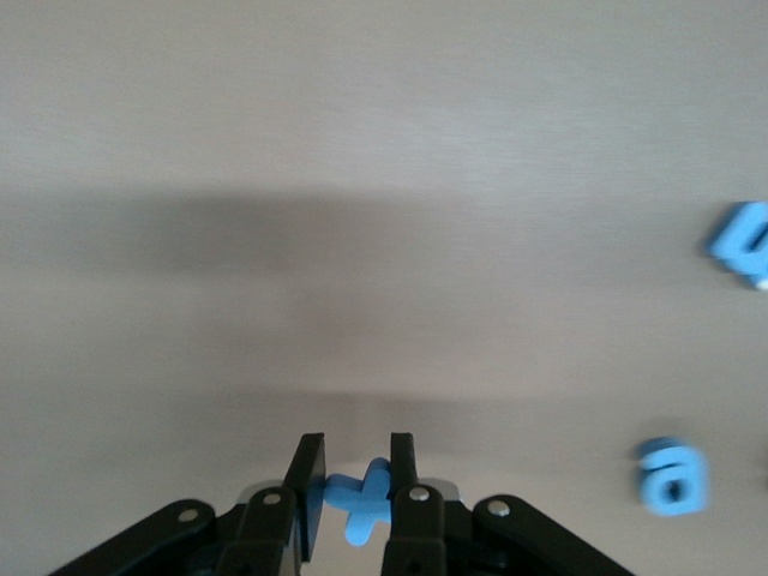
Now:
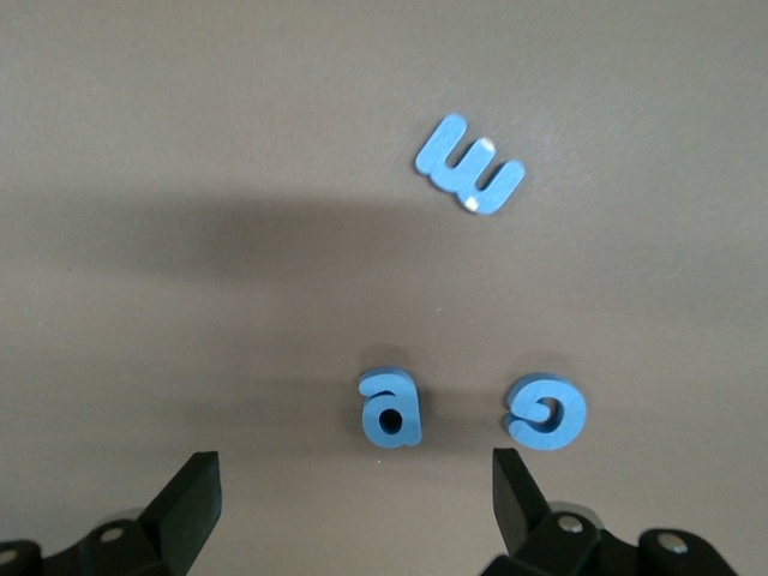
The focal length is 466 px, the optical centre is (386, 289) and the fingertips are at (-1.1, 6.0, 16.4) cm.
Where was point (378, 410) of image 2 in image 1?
[664, 481]
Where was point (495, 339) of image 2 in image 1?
out of view
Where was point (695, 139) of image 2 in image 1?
out of view
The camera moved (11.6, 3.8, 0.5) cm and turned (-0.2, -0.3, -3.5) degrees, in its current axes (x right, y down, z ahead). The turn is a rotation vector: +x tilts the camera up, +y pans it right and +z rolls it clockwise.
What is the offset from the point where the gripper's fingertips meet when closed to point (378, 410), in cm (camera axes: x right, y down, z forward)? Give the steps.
Same point in image 1: (664, 481)
Lens distortion: small
With the camera's turn undone = (664, 481) rotated by (0.2, 0.3, 3.5) degrees = (655, 496)
Shift in x = 655 − 378 = 277 px
Pixels from centre = 655 − 386 = 269 px
Depth = (focal length × move right − pixels from centre × move ahead) / shift = (466 × 11.6 − 269 × 0.5) / 277 = (5405.6 − 134.5) / 277 = 5271.1 / 277 = 19.0 cm
Right of the camera = (x − centre x) × depth / focal length = (378 − 386) × 19.0 / 466 = -0.3 cm
Down from the camera = (y − centre y) × depth / focal length = (410 − 289) × 19.0 / 466 = 4.9 cm
Offset = (right, down, depth) − fingertips = (-0.3, 4.9, 19.0) − (-1.1, 6.0, 16.4) = (0.8, -1.1, 2.6) cm
Is that point where the fingertips would close? no
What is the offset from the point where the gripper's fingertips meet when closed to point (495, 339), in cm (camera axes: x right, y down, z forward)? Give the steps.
Same point in image 1: out of view, so can't triangulate
Depth ≈ 19.0 cm
Right of the camera = (x − centre x) × depth / focal length = (495 − 386) × 19.0 / 466 = 4.4 cm
Down from the camera = (y − centre y) × depth / focal length = (339 − 289) × 19.0 / 466 = 2.0 cm
Offset = (right, down, depth) − fingertips = (4.4, 2.0, 19.0) − (-1.1, 6.0, 16.4) = (5.5, -4.0, 2.6) cm
Is that point where the fingertips would close? no
